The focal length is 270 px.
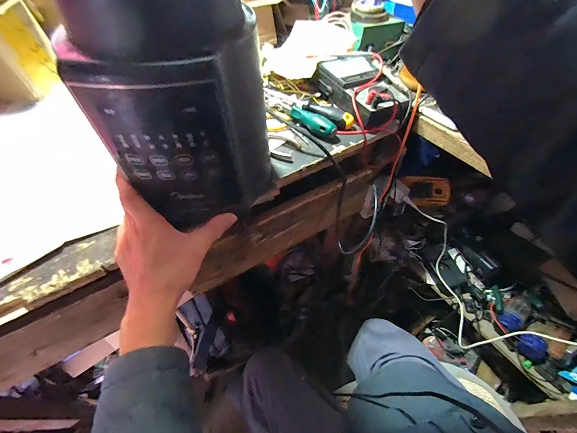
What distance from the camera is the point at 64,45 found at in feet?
0.70

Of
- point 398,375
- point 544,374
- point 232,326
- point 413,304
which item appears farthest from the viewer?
point 413,304

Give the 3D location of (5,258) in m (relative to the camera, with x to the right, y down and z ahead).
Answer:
(-0.341, 0.050, 0.324)

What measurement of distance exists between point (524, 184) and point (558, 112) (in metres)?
0.05

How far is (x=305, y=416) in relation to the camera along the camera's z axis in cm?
48.9

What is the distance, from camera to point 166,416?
23.0 centimetres

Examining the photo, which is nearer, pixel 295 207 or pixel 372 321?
pixel 295 207

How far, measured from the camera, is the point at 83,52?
0.692 ft

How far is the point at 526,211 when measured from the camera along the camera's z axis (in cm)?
20.8

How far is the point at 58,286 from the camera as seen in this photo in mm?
309

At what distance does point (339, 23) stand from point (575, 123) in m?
0.54

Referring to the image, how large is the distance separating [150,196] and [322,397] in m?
0.48

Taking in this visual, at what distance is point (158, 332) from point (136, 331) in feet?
0.08

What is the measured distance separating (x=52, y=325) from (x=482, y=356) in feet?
3.18

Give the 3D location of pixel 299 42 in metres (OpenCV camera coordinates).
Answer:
(0.022, -0.355, 0.548)

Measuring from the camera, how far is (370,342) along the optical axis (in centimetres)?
59.1

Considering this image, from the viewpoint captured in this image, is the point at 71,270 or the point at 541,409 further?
the point at 541,409

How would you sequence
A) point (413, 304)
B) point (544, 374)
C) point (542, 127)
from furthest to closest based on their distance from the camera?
1. point (413, 304)
2. point (544, 374)
3. point (542, 127)

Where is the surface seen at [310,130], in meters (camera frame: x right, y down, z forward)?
(0.037, -0.148, 0.466)

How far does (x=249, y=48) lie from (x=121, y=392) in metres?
0.34

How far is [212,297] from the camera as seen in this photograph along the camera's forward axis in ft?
2.56

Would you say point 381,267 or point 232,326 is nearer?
point 232,326

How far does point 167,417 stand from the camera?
231 millimetres
